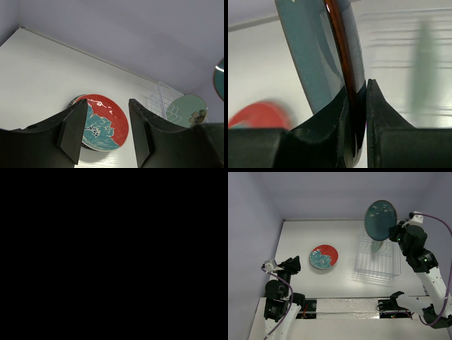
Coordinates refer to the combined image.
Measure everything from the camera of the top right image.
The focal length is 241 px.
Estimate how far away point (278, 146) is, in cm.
3.3
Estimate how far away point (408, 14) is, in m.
0.650
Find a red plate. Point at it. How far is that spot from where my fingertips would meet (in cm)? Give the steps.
Where the fingertips would meet: at (362, 85), depth ≈ 14.9 cm
Red plate: at (260, 116), depth ≈ 58.6 cm
Ahead = object depth - fingertip depth = 58.6 - 14.9 = 43.7 cm
Right of the fingertips ≈ -26.6 cm
Down from the fingertips ≈ 13.4 cm
Distance = sqrt(ahead^2 + right^2 + down^2) = sqrt(43.7^2 + (-26.6)^2 + 13.4^2) = 52.9 cm
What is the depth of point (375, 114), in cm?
9.2
